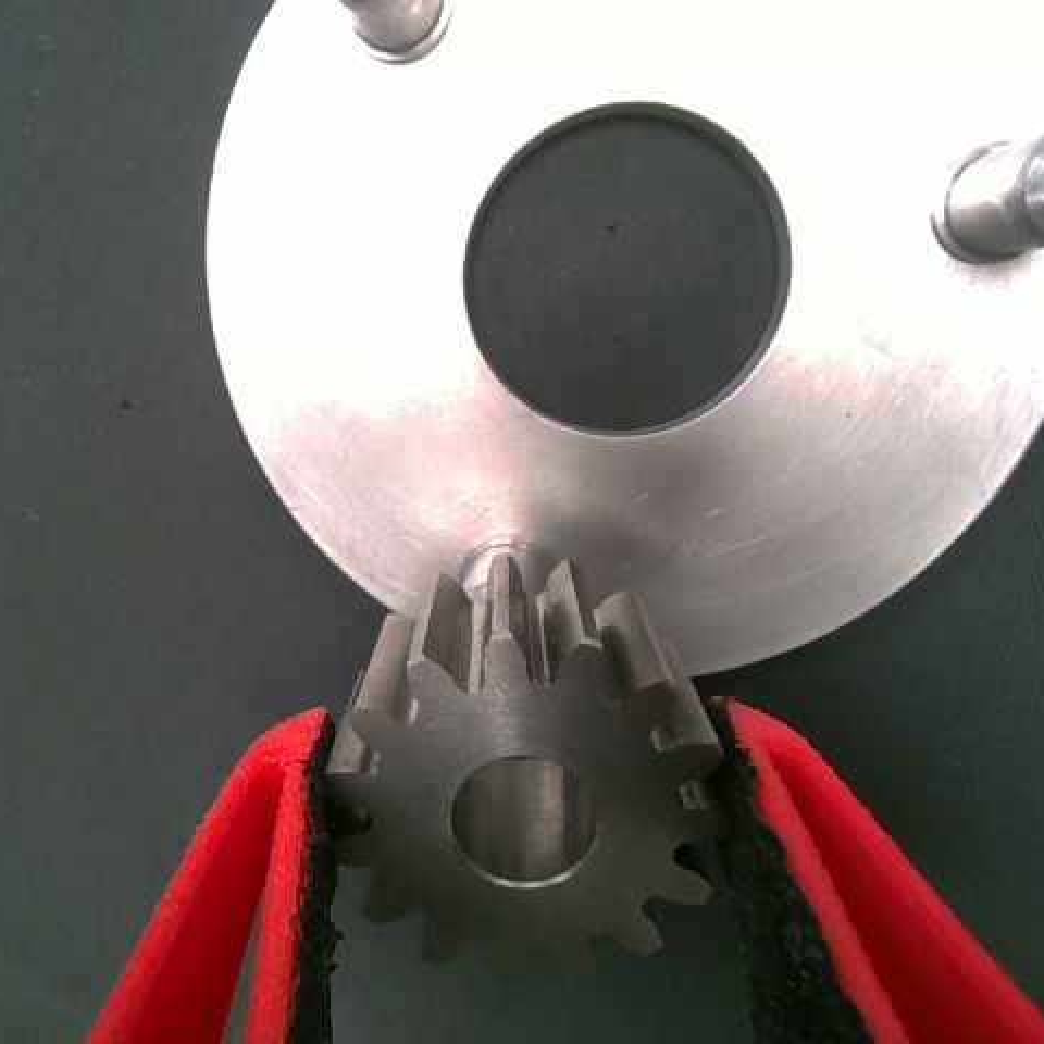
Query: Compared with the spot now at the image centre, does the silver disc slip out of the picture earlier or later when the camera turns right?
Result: later
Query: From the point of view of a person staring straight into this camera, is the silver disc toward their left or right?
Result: left
